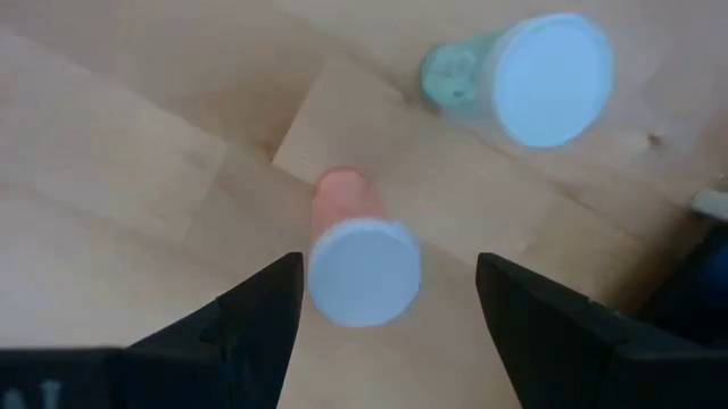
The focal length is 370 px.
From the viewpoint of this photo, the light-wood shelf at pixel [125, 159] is 12.7 cm away.
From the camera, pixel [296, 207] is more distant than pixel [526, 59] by 7.4 cm.
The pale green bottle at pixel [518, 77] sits 6.8 cm from the camera.
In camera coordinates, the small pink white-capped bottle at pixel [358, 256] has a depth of 8.1 cm.
